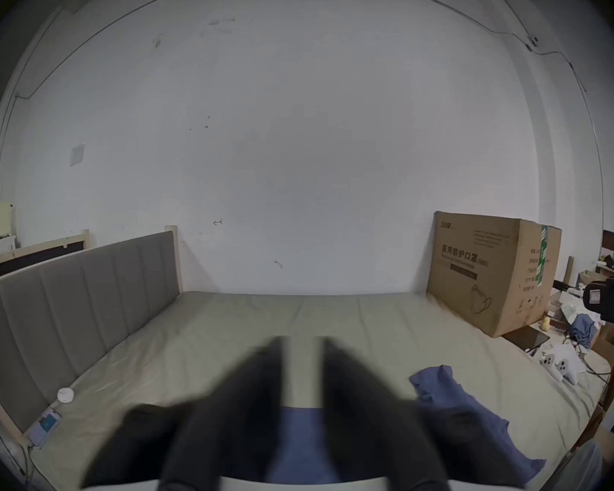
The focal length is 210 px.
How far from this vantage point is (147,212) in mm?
1029

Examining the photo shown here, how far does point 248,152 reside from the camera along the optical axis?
101.3cm

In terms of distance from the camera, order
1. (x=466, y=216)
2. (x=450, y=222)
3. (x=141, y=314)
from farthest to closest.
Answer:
(x=450, y=222) > (x=466, y=216) > (x=141, y=314)

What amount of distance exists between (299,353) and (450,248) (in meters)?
0.945

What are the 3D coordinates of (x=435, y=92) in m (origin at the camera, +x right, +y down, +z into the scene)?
(0.839, -0.996, 0.964)

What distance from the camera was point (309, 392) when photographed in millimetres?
456

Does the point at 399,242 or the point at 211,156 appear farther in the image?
the point at 399,242

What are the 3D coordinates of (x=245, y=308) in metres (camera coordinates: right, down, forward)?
(-0.291, 0.298, 0.939)

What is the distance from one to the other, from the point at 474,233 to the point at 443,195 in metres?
0.390

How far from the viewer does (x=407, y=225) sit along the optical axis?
111.9 centimetres

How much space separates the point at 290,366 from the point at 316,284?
614 mm

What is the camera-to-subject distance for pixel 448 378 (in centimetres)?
42.7

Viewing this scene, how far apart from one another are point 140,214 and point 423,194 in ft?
5.599

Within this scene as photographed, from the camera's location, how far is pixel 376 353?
0.617 meters

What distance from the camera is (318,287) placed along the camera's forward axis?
1.151 metres

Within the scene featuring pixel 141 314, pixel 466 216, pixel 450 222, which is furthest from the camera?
pixel 450 222

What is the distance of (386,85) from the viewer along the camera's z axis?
96.3 cm

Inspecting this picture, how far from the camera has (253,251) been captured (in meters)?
1.103

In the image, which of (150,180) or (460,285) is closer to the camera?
(460,285)

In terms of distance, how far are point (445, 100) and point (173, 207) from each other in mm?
1836

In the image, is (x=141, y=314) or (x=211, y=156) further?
(x=211, y=156)

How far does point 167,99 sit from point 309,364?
5.196 ft

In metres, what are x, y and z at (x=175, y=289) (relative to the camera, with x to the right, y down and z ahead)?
(-0.726, 0.242, 1.005)
